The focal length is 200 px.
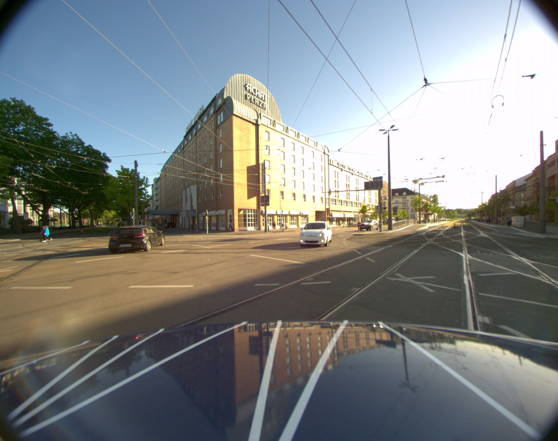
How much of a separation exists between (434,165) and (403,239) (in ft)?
23.1

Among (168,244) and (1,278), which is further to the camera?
(168,244)

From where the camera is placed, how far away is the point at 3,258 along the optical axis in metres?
9.79

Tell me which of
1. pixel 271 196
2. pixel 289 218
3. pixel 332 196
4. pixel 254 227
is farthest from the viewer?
pixel 332 196

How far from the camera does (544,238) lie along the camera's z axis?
12306mm

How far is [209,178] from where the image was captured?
40.1m

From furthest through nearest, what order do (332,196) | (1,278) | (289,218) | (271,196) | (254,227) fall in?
(332,196), (289,218), (271,196), (254,227), (1,278)

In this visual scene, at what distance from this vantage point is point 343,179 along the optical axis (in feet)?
199

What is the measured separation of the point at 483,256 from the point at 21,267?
1755 cm

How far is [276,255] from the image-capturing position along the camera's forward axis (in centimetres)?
942

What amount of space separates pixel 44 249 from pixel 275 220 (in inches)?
1165

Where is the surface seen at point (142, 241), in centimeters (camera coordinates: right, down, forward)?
(-725, 96, 1032)

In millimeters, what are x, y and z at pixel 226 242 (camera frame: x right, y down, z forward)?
(-4353, 1582, 16006)

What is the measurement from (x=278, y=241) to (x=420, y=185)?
4554 centimetres

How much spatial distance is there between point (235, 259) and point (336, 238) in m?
7.79

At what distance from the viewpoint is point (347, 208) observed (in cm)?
6414

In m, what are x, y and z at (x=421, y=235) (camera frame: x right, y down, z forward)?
(10.77, 1.01, 14.92)

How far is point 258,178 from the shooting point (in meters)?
35.6

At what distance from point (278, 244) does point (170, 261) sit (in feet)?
23.1

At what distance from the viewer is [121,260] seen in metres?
8.83

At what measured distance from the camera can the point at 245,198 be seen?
33.6 meters

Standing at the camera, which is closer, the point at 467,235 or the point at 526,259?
the point at 526,259

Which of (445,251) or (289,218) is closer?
(445,251)
